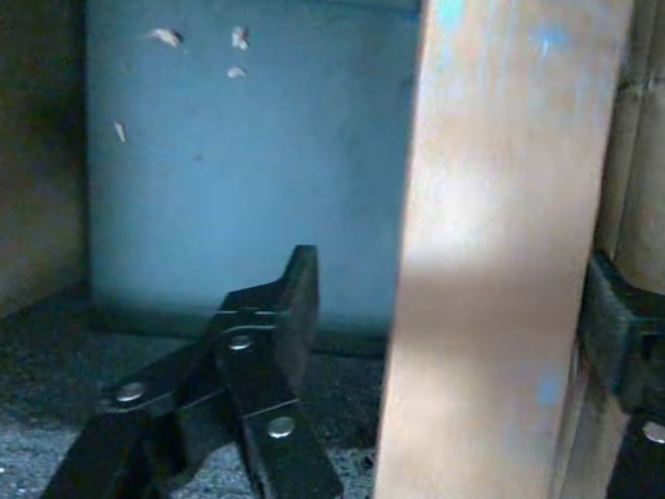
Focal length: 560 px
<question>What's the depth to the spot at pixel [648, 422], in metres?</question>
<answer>~0.084 m</answer>
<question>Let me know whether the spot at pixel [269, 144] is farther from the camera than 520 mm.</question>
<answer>No</answer>
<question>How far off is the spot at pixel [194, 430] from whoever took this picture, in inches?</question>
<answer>~4.2 in</answer>
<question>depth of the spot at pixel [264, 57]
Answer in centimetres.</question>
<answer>~27.0 cm</answer>
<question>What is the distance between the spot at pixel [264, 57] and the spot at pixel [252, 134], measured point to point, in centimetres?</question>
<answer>~3.7 cm</answer>
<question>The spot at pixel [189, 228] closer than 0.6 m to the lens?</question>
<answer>Yes</answer>
